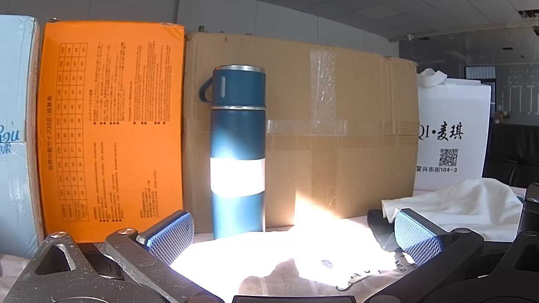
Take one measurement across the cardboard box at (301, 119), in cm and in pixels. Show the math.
Physical size ≈ 27.4 cm
Edge pixels: (301, 42), (301, 222)
Size in the image = 222 - 42 = 180 px
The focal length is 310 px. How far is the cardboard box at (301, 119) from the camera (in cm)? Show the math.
Depth = focal length * physical size / size in the image = 310 * 27.4 / 180 = 47.2 cm
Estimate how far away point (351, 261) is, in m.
0.29
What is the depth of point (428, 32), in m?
5.21
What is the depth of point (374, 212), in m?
0.50
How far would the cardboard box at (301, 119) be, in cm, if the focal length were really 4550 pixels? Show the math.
Depth = focal length * physical size / size in the image = 4550 * 27.4 / 180 = 692.6 cm
